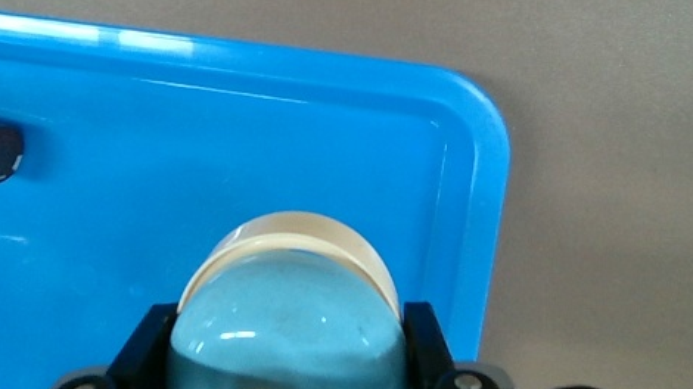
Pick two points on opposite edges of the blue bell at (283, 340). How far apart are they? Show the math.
True size ≈ 5.4 cm
Edges: (170, 340), (404, 340)
Apparent size = 404 - 170 = 234 px
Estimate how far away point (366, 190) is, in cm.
26.8
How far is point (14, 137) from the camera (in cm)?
28.5
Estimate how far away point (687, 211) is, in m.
0.25
